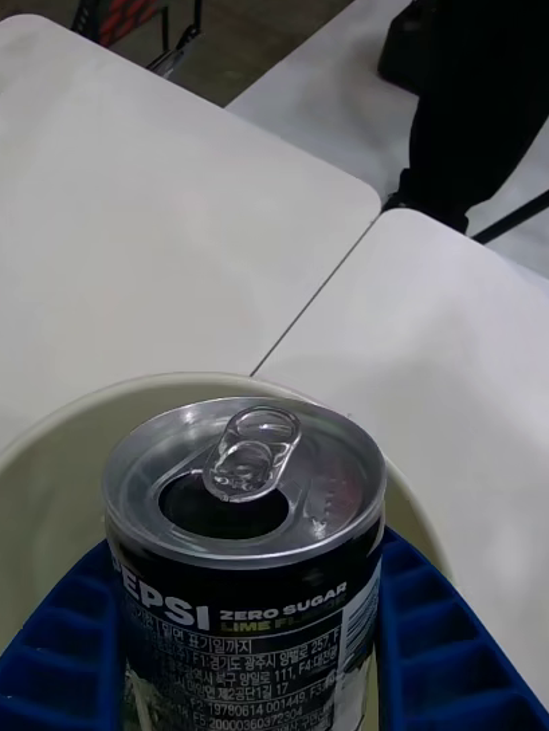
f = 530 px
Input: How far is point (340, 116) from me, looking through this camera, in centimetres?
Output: 196.1 cm
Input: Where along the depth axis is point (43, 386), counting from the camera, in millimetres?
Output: 479 mm
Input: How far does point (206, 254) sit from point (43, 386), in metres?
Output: 0.217 m
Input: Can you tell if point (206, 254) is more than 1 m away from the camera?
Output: no
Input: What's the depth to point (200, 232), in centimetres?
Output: 58.3 cm
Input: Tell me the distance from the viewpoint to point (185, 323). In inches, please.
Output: 20.7 in
